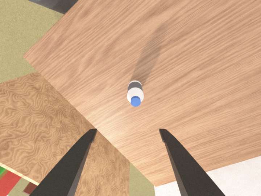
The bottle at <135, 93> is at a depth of 34 cm.
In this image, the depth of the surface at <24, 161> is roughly 44 cm.
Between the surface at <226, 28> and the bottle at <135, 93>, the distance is 35 cm.
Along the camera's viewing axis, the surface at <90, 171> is 67 cm out.
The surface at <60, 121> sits 66 cm from the camera.
